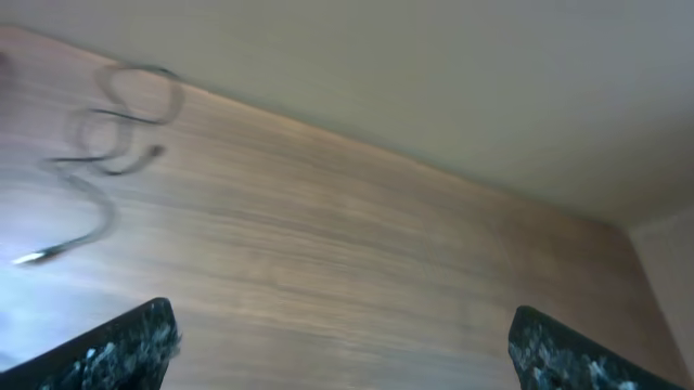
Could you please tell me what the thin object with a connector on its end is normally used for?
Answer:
It is normally used to connect devices for power or data.
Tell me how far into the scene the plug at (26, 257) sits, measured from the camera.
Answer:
roughly 41.6 centimeters
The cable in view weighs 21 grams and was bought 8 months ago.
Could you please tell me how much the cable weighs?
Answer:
21 grams
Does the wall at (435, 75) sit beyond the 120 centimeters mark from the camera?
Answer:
no
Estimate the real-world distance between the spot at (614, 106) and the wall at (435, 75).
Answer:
roughly 33.4 centimeters
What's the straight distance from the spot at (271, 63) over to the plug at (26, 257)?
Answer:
roughly 43.6 centimeters
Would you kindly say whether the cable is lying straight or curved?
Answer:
Curved, in loose loops.
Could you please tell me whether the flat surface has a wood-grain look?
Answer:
Yes, it does.
